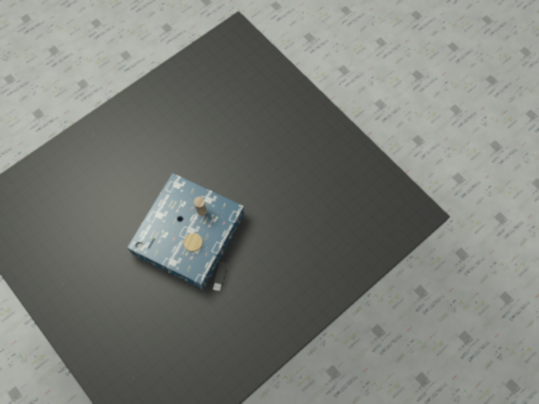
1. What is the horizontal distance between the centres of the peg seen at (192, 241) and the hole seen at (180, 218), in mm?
53
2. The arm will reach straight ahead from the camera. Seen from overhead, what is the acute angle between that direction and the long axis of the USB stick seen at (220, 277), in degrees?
12
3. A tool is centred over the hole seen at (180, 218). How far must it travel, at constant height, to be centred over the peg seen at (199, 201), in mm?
42
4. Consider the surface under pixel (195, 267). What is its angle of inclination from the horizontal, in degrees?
0
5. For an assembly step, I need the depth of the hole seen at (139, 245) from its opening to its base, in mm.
8
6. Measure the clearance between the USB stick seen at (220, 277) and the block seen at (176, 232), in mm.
5
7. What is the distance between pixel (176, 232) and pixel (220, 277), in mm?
112
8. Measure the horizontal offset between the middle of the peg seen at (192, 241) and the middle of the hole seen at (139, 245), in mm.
95
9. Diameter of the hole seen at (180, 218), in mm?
12
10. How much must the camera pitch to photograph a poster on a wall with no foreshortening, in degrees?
69
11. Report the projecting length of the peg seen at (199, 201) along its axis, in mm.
46
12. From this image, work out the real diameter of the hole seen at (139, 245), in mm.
15
